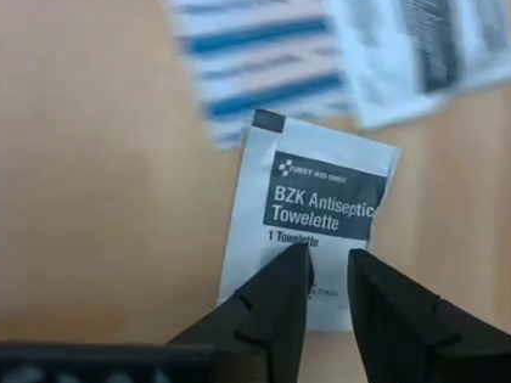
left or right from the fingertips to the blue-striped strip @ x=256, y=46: left
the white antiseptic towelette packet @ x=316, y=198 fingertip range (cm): 1.9
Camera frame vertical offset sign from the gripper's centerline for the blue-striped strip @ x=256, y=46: up
